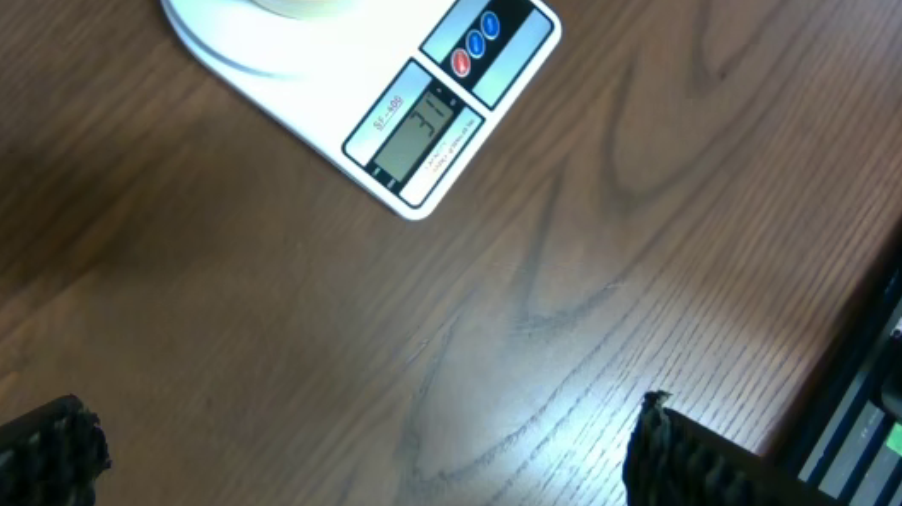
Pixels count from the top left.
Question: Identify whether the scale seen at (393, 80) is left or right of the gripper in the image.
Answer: Right.

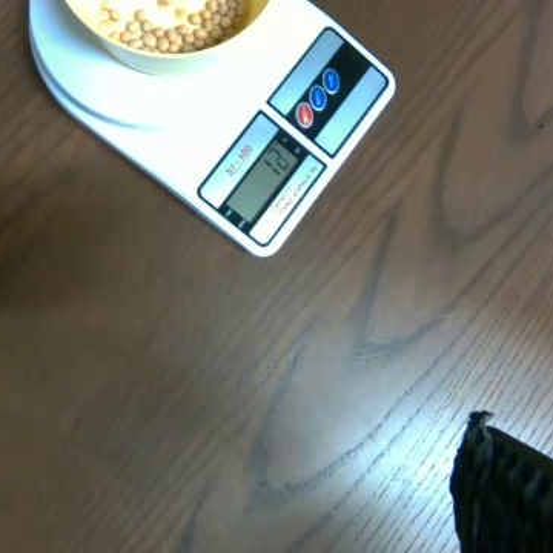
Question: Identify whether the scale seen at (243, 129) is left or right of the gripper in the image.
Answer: Right.

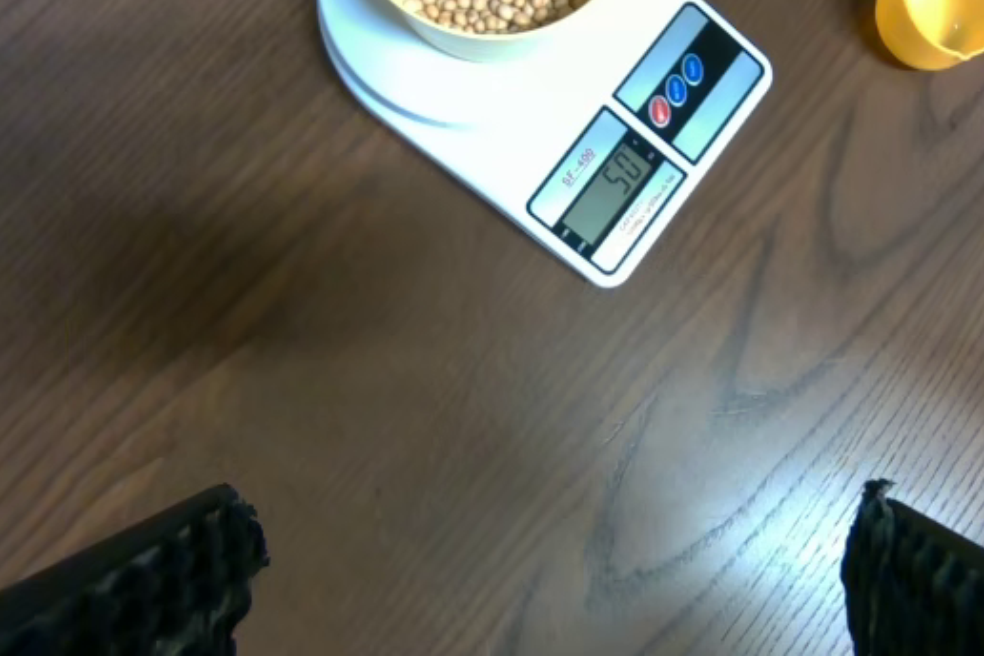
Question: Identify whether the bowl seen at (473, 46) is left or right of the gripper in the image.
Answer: Left.

